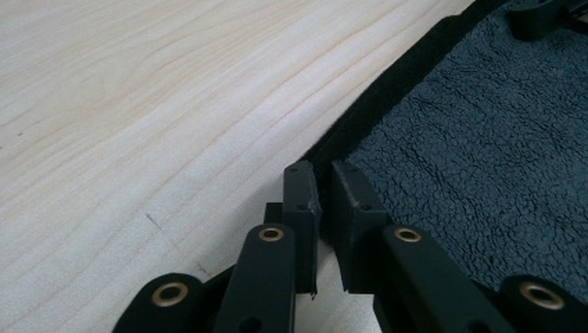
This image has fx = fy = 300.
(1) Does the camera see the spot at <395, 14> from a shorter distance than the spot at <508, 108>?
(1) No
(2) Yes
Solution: 1
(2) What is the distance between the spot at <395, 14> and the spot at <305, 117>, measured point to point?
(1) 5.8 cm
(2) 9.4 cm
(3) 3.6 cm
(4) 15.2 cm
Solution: 2
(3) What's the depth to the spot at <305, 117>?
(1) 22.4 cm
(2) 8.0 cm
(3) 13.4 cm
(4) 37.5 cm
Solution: 3
